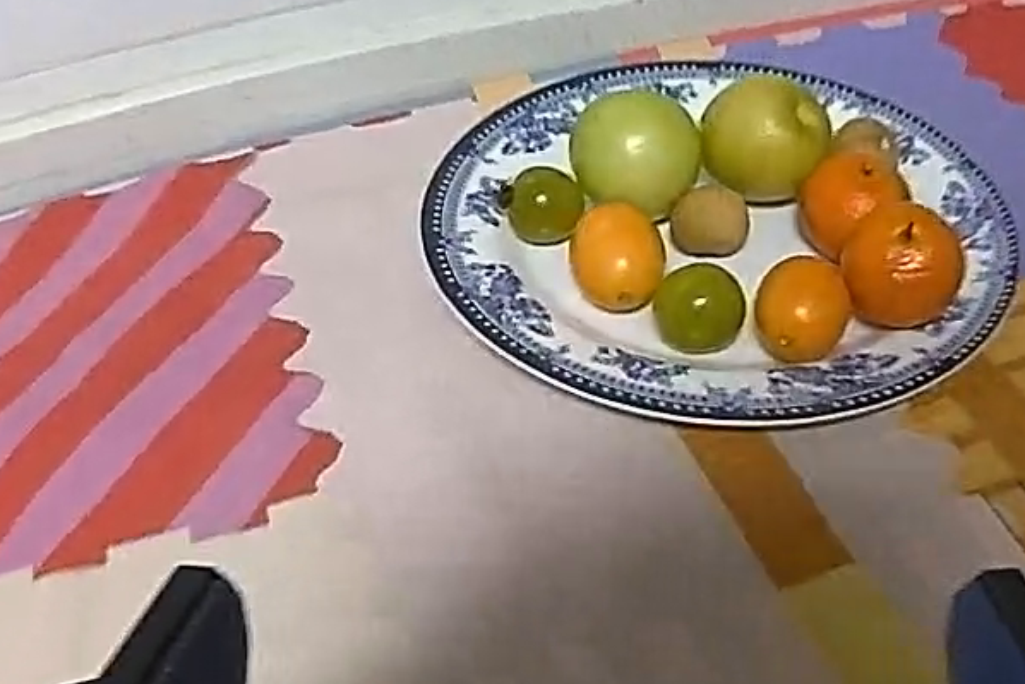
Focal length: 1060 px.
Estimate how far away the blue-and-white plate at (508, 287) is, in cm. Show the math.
Actual size ≈ 21.7 cm
Opposite edges: (424, 244), (1015, 244)
Size in pixels = 1015 - 424 = 591 px
Distance from the camera = focal length × actual size / size in pixels = 1060 × 21.7 / 591 = 38.9 cm
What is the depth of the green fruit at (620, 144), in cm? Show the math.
Actual size ≈ 4.7 cm
Opposite edges: (574, 132), (699, 166)
Size in pixels = √((699 - 574)² + (166 - 132)²) = 130 px
Distance from the camera = focal length × actual size / size in pixels = 1060 × 4.7 / 130 = 38.3 cm
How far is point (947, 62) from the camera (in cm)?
49.1
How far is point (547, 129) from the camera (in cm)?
43.5
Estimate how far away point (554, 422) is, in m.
0.323
